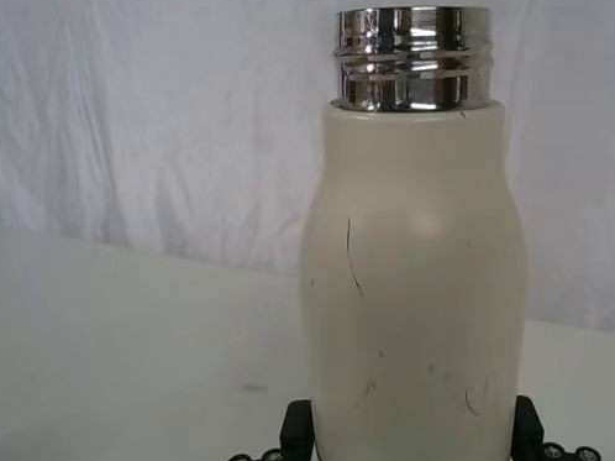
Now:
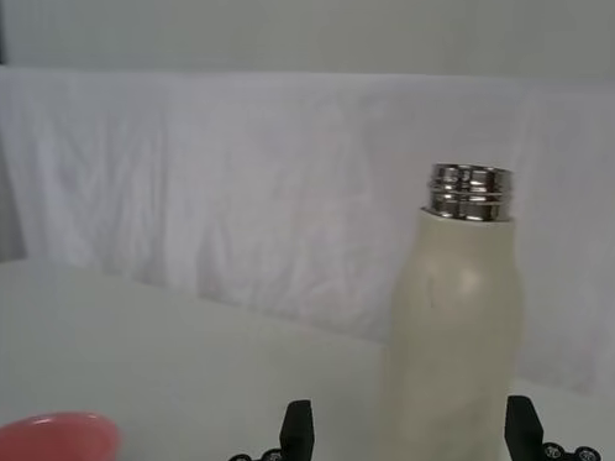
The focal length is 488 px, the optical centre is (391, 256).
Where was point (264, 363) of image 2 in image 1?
[227, 327]
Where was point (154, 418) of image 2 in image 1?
[84, 413]
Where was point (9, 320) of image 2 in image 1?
out of view
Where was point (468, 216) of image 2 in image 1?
[412, 105]
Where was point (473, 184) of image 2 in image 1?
[414, 36]
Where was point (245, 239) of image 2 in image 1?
[203, 179]
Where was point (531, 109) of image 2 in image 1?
out of view
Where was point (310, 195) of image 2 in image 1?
[268, 119]
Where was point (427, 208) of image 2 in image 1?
[339, 100]
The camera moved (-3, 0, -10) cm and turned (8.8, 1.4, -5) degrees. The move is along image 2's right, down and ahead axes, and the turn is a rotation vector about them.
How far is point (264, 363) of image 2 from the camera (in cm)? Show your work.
Same point in image 1: (227, 327)
Lens distortion: small
Corrected for the turn = (227, 327) rotated by (-8.8, -1.4, 5) degrees = (199, 391)
Disparity in x = 199 − 264 = -65 px
Pixels from centre = 199 − 391 = -192 px
Depth = (focal length × move right − pixels from centre × move ahead) / disparity = (488 × (-3) − (-192) × (-10)) / (-65) = (-1464 − 1920) / (-65) = -3384 / (-65) = 52.1 cm
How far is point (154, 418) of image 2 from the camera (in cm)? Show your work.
Same point in image 1: (84, 413)
Lens distortion: small
Corrected for the turn = (84, 413) rotated by (-8.8, -1.4, 5) degrees = (31, 473)
Disparity in x = 31 − 154 = -123 px
Pixels from centre = 31 − 391 = -360 px
Depth = (focal length × move right − pixels from centre × move ahead) / disparity = (488 × (-3) − (-360) × (-10)) / (-123) = (-1464 − 3600) / (-123) = -5064 / (-123) = 41.2 cm
